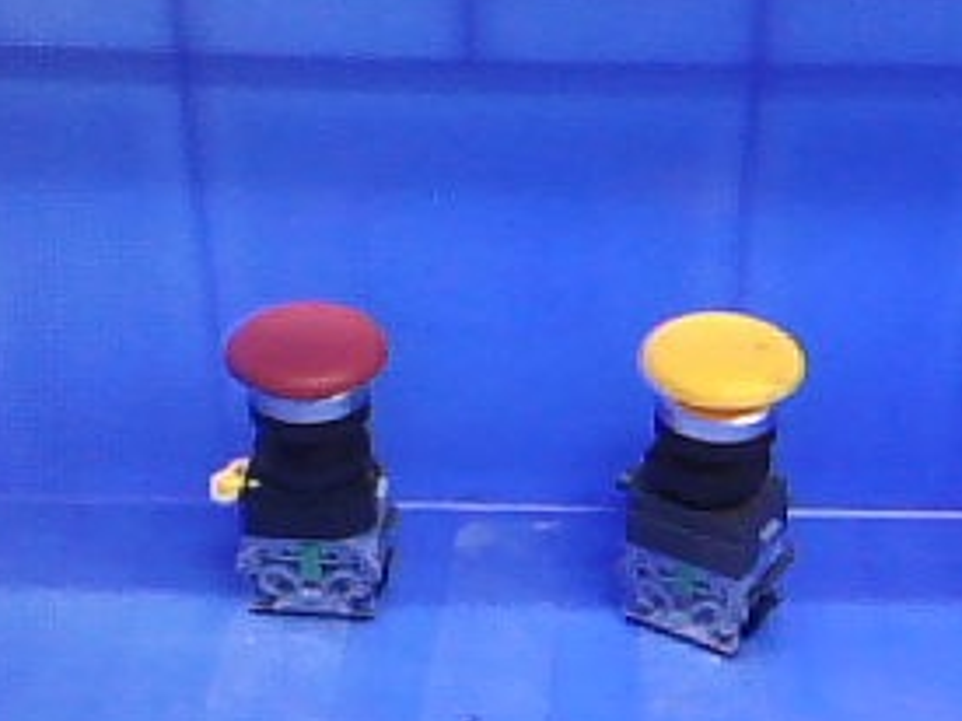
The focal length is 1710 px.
The red button at column 309, row 348 less wide than 3 inches? True or false?
true

